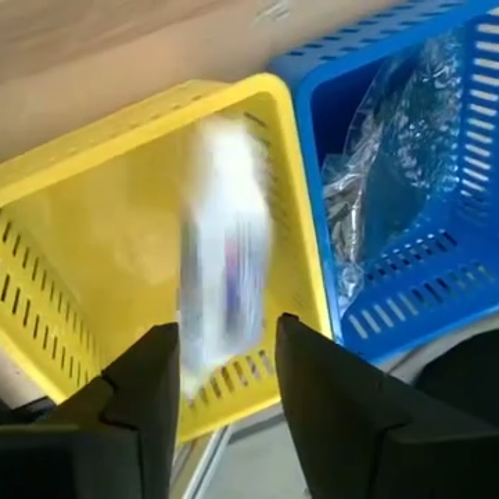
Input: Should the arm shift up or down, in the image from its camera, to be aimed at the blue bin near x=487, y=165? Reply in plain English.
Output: Direction: up.
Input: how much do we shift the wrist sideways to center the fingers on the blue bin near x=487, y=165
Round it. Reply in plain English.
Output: For the blue bin near x=487, y=165: 5 inches to the right.
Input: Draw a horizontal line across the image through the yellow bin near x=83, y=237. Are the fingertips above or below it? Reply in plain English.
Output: In the image, the fingertips are below the yellow bin near x=83, y=237.
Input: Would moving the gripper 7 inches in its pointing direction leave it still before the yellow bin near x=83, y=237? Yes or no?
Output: No.
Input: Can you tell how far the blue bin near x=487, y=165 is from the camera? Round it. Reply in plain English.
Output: 8 inches.
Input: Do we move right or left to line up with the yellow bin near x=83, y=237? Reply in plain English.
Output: Left, I think.
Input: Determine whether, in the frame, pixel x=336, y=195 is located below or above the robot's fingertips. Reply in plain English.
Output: In the frame, pixel x=336, y=195 is above the robot's fingertips.
